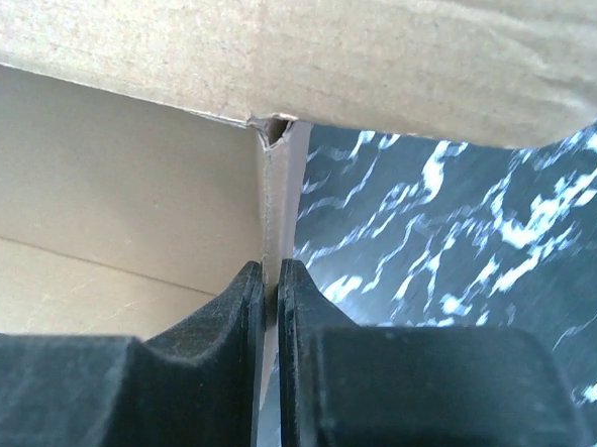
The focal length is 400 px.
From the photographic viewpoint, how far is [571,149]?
0.328 m

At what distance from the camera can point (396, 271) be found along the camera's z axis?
310mm

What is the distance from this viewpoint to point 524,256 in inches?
12.40

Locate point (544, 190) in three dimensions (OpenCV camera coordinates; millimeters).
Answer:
(201, -27, 323)

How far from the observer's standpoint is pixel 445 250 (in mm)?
313

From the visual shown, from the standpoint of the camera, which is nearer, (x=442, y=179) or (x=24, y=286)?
(x=24, y=286)

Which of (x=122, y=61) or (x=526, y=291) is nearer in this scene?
(x=122, y=61)

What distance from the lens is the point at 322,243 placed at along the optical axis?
12.22 inches

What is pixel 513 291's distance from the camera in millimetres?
311

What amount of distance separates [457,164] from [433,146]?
0.024 metres

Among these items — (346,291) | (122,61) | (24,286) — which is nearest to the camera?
(122,61)

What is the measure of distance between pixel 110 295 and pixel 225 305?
0.161 meters

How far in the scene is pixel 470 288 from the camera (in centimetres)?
31.0

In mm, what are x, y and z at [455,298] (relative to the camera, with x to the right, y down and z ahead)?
(121, 58, 309)

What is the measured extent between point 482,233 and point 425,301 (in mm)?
71

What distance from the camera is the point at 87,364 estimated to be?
3.3 cm

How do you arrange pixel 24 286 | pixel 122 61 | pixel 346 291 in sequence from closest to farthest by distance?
pixel 122 61 < pixel 24 286 < pixel 346 291

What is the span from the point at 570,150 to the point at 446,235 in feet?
0.424

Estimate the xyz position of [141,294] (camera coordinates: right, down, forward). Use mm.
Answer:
(-91, 41, 230)

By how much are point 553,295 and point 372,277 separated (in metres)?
0.144

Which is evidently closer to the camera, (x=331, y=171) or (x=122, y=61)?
(x=122, y=61)

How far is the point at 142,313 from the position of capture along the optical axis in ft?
0.757

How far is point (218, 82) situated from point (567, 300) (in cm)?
33.3
